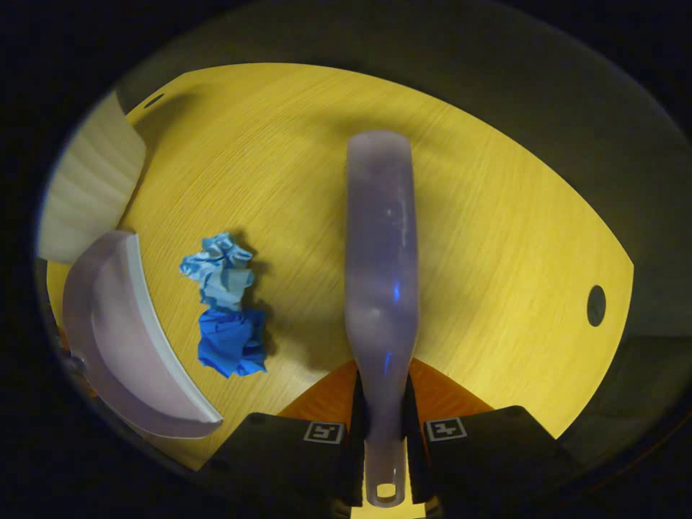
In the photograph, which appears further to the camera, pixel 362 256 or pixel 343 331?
pixel 343 331

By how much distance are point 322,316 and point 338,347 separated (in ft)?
0.091

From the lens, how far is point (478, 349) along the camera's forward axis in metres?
0.153

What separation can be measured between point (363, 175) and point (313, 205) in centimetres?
8.0

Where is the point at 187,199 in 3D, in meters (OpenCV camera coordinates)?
(-0.152, -0.064, 0.172)

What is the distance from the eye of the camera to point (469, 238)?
165 mm

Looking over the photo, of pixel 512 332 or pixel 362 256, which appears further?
pixel 512 332

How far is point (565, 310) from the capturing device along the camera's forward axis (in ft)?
0.512

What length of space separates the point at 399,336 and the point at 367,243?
1.89 inches

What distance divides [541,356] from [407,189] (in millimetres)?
232

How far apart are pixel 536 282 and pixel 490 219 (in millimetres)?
84

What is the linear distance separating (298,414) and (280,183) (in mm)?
176

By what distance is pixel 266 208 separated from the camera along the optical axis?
17.0cm

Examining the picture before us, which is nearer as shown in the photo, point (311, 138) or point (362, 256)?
point (362, 256)

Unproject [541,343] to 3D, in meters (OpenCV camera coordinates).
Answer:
(0.191, 0.096, 0.152)

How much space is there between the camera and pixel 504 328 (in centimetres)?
15.5

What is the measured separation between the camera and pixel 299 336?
154 millimetres

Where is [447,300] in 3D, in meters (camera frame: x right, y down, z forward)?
(0.076, 0.036, 0.159)

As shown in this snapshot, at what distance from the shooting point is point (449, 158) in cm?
17.3

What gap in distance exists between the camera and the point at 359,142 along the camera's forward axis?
97 mm

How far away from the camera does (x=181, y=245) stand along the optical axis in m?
0.165
